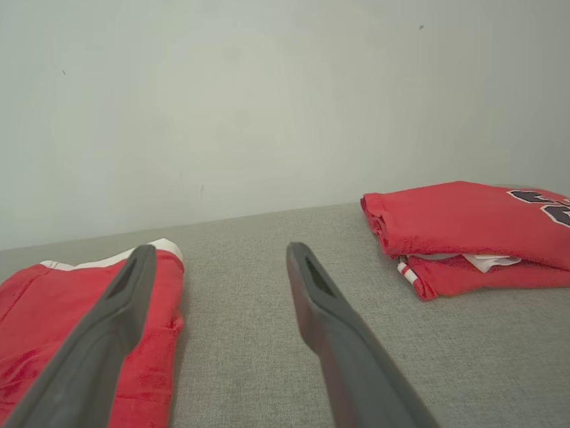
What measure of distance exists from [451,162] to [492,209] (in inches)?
12.17

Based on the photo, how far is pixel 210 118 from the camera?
56.5 centimetres

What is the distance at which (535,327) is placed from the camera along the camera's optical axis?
241 mm

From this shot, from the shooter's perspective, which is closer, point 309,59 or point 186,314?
point 186,314

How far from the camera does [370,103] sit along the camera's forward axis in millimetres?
576

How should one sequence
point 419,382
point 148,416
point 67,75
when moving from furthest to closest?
1. point 67,75
2. point 419,382
3. point 148,416

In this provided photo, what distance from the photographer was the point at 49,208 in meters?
0.605

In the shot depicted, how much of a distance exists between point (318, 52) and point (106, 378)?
564 millimetres

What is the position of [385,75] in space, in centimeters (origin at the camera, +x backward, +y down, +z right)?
(-56.2, -21.5, 15.5)

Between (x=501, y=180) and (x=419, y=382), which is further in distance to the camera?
(x=501, y=180)

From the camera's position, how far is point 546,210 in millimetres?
326

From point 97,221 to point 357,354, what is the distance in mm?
680

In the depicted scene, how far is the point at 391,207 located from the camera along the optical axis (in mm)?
358

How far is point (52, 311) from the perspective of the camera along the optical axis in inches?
8.76

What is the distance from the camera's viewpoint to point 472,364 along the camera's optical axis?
0.217 metres

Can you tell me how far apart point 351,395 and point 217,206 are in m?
0.580

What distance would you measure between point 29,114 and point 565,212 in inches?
30.06

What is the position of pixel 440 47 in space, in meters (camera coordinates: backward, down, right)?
(-0.552, -0.250, 0.232)

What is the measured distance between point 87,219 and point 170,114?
27.9 centimetres

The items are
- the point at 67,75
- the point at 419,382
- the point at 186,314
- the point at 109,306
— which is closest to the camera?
the point at 109,306

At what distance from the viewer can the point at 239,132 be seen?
578 millimetres

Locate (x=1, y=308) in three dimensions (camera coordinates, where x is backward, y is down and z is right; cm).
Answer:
(-21.6, 7.3, -22.1)

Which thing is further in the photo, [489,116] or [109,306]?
[489,116]
